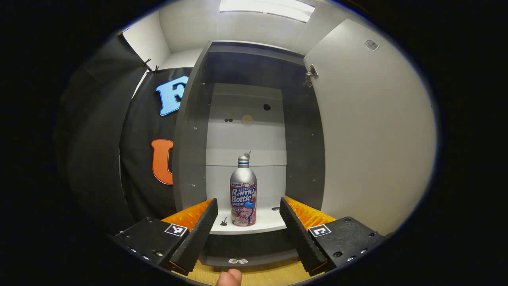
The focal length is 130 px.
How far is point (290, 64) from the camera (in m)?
0.344
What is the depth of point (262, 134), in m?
0.533
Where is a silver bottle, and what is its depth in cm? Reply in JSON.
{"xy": [242, 181], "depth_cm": 25.0}
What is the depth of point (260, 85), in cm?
56.4
